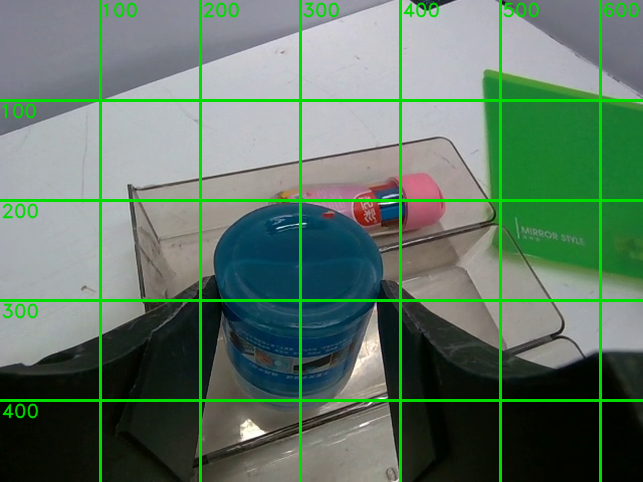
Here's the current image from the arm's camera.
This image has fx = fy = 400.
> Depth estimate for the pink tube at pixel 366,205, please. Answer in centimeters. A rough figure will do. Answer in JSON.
{"estimate_cm": 28}
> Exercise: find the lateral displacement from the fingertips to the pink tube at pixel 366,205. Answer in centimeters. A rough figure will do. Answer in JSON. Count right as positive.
{"right_cm": 4}
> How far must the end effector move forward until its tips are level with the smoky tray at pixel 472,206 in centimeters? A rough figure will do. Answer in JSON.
{"estimate_cm": 12}
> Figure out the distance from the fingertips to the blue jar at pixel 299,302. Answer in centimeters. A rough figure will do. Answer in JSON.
{"estimate_cm": 2}
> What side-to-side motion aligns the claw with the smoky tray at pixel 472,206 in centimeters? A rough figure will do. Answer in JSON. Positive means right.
{"right_cm": 12}
